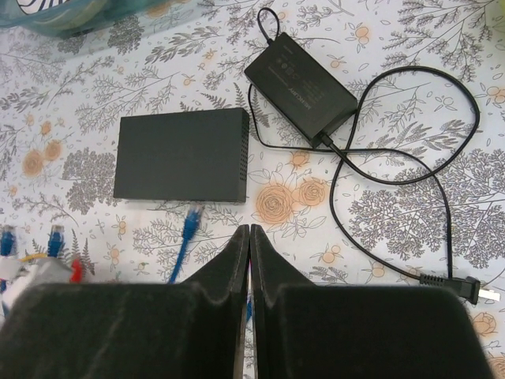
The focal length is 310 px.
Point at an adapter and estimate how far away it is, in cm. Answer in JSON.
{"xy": [288, 76], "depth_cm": 30.4}
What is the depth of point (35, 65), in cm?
46.8
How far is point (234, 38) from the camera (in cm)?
36.8
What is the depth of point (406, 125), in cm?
30.0
